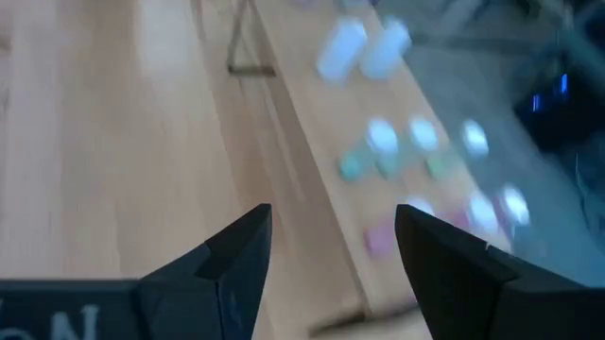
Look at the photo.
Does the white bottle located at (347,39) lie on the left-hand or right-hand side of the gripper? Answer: right
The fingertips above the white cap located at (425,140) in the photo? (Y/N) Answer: N
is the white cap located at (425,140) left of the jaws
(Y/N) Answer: N
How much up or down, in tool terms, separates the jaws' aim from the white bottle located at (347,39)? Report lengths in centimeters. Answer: 6.9 cm up
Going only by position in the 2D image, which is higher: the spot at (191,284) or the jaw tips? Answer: the jaw tips
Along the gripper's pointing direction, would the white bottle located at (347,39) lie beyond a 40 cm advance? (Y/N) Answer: N
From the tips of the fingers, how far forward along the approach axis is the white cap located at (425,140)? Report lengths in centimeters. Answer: about 16.1 cm
